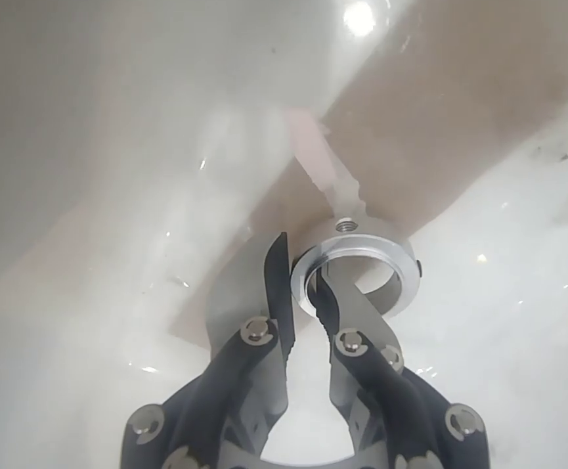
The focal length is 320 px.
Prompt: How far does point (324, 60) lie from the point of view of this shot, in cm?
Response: 10.5 centimetres

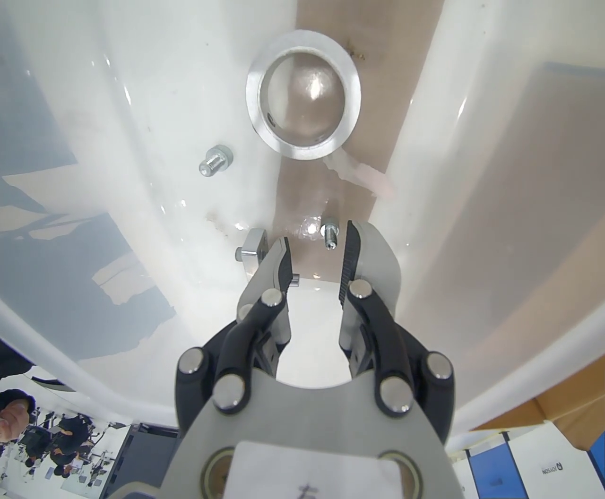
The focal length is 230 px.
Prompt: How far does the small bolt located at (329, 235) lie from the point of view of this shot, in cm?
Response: 14.7 centimetres

